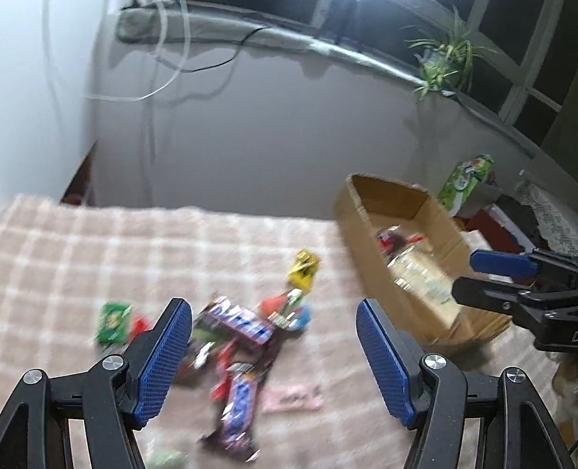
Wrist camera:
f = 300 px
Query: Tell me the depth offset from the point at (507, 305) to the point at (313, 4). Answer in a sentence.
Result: The extra depth of the point at (313, 4) over the point at (507, 305) is 0.943 meters.
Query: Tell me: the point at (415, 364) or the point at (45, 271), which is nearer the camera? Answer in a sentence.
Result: Depth-wise, of the point at (415, 364) and the point at (45, 271), the nearer is the point at (415, 364).
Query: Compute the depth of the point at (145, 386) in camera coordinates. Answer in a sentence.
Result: The camera sees the point at (145, 386) at a depth of 0.066 meters.
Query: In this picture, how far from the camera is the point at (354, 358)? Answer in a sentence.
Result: Measured from the camera, the point at (354, 358) is 0.263 meters away.
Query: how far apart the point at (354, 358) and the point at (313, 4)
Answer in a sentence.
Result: A straight line from the point at (354, 358) to the point at (313, 4) would be 1.425 meters long.
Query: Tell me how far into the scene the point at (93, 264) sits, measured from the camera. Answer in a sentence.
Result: The z-distance from the camera to the point at (93, 264) is 0.241 meters.
